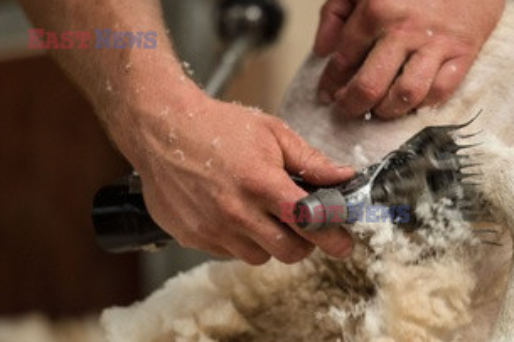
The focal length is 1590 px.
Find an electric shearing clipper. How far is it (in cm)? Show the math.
Location: (322, 203)
Edge pixels: (93, 226), (460, 172)
Apparent size = √((460 - 93)² + (226 - 172)²) = 371 px
True size ≈ 22.5 cm
Distance from the camera = focal length · true size / apparent size = 1590 · 22.5 / 371 = 96.4 cm
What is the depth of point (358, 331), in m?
1.021
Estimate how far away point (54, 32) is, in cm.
114.5
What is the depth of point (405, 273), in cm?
100.7
